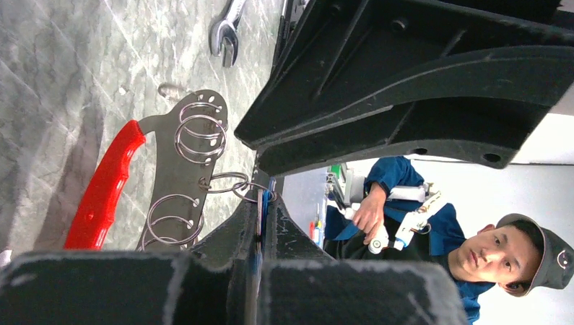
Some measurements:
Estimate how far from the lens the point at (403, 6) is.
12.0 centimeters, roughly.
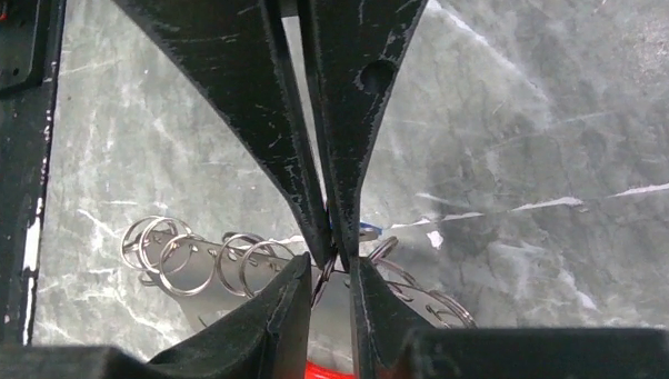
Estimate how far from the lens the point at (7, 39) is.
36.7 centimeters, roughly.
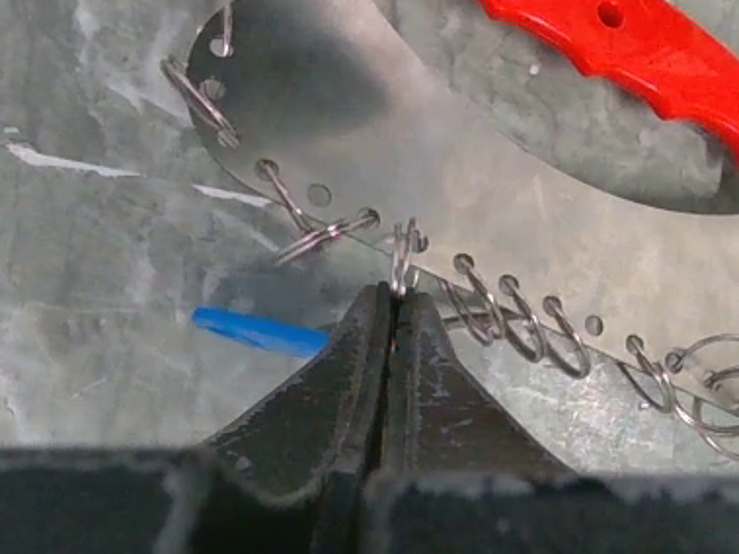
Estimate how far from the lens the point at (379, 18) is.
18.1 centimeters, roughly.
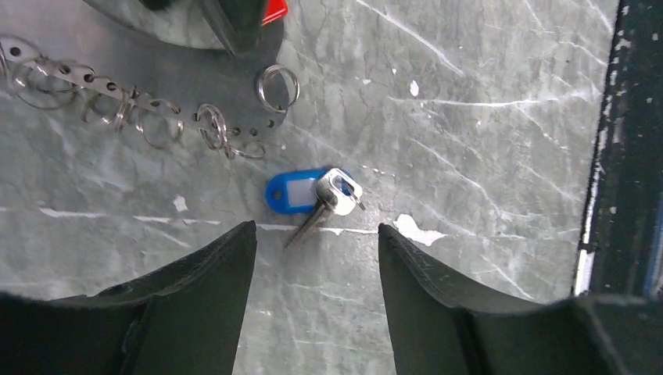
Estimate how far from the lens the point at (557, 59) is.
21.0 centimeters, roughly.
